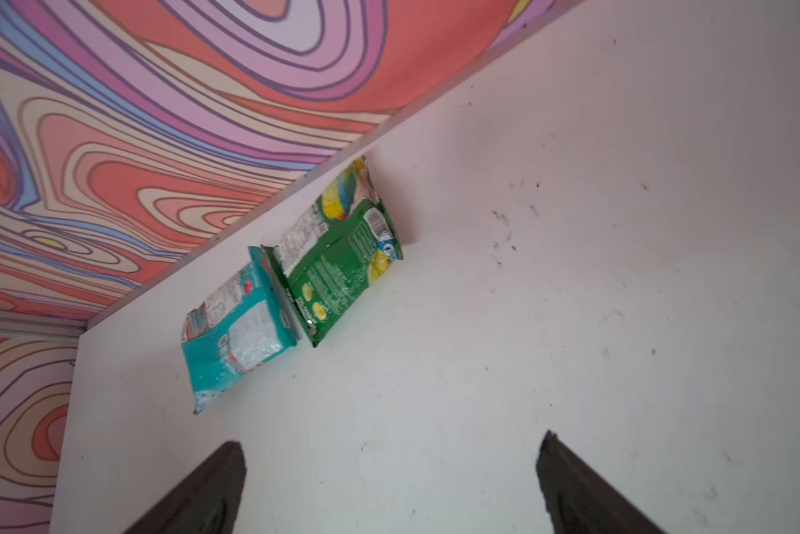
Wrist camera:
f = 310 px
Input: Give the along-axis distance from the fingertip plane to the teal packet near column 235, row 335. Roughly is fine. Spell it out.
Output: twenty-three centimetres
Input: What distance is the green packet near column 339, row 261 from the robot's fingertips? Roughly is fine. Spell it out.
Output: twenty-three centimetres
Input: For alignment with the teal packet near column 235, row 335, would you move the gripper left or right?
Output: left
